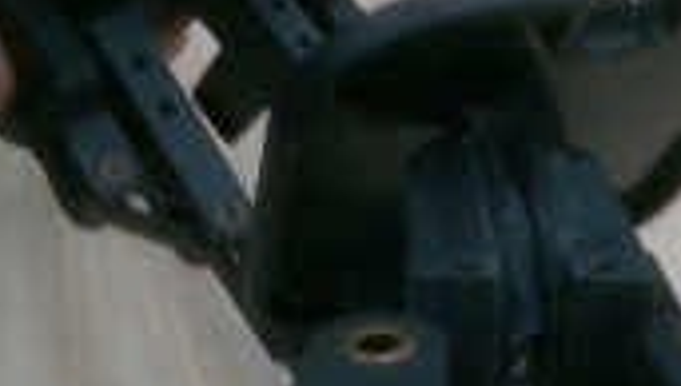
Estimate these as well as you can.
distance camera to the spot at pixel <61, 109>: 15.6 centimeters
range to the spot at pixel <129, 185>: 15.8 centimeters
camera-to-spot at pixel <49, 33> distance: 15.7 centimeters
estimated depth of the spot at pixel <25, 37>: 15.5 centimeters
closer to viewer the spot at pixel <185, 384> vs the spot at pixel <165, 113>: the spot at pixel <165, 113>
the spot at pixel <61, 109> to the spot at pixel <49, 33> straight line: 1.4 centimeters
